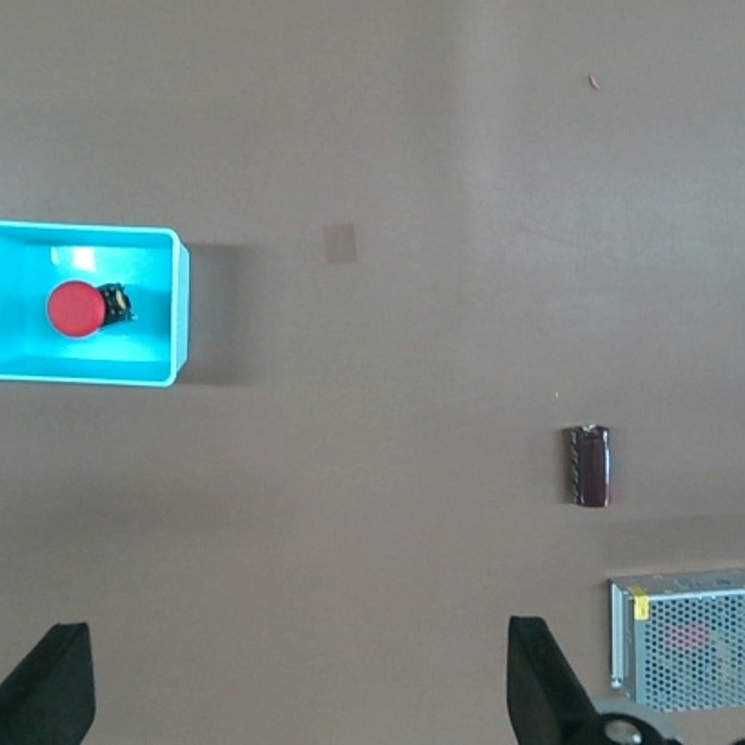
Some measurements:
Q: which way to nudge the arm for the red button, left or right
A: left
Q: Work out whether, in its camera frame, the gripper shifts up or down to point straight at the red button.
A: up
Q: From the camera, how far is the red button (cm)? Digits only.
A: 47
